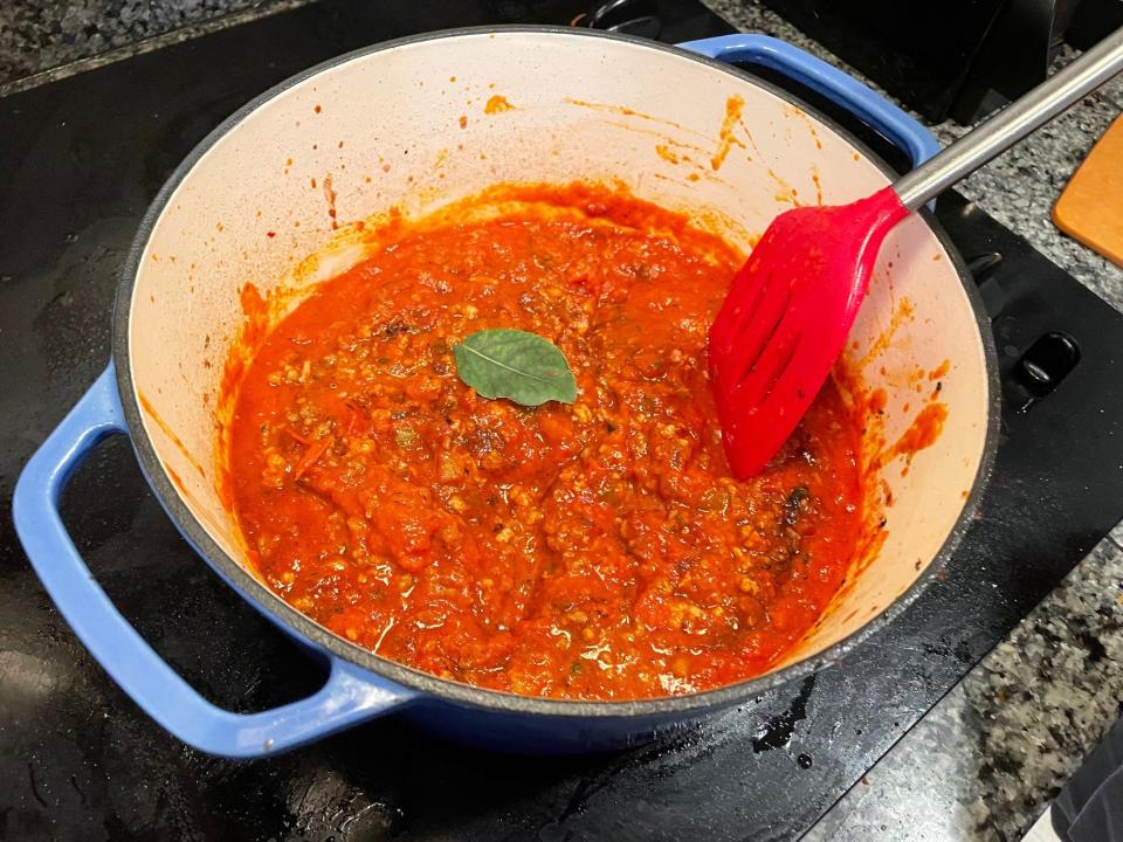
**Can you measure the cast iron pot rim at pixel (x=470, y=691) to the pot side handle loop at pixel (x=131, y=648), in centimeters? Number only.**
8.7

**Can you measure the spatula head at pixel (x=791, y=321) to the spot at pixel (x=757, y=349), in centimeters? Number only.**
1.9

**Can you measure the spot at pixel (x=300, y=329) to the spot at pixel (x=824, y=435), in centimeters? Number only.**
20.4

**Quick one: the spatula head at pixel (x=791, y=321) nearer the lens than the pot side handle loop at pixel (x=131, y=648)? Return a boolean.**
False

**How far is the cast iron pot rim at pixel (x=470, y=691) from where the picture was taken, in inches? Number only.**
11.6

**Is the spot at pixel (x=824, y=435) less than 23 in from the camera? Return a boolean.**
True

